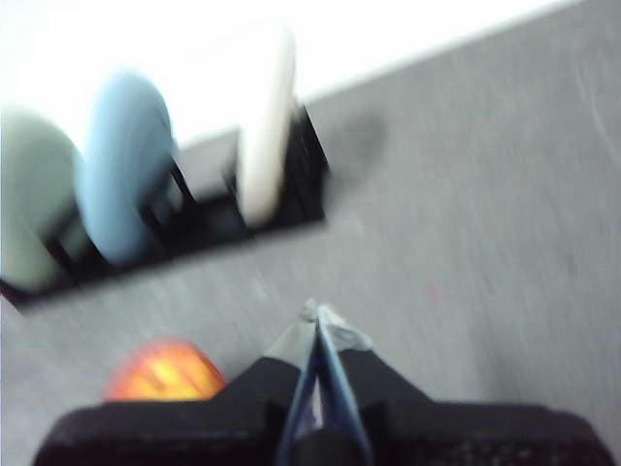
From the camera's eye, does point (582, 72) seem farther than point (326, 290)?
Yes

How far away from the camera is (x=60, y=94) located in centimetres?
80.2

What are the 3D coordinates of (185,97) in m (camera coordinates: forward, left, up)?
(0.798, 0.241, 0.244)

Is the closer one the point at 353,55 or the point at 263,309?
the point at 263,309

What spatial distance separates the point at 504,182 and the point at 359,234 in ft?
0.440

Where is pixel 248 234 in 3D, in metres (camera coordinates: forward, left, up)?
(0.451, 0.072, -0.003)

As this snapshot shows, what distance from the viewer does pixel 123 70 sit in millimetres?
434

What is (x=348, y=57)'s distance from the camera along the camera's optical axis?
73.8cm

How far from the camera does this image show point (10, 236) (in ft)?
1.442

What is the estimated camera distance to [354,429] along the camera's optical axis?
77mm

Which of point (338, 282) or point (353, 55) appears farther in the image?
point (353, 55)

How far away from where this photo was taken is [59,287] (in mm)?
515

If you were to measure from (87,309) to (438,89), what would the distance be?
514mm

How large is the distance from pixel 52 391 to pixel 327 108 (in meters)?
0.526

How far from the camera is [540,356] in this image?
24.9cm

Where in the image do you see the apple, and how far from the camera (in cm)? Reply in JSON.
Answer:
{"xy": [164, 372], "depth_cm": 26.3}

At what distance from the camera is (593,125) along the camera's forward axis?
0.400 m

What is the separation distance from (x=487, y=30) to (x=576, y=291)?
1.856ft

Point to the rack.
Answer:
(214, 228)
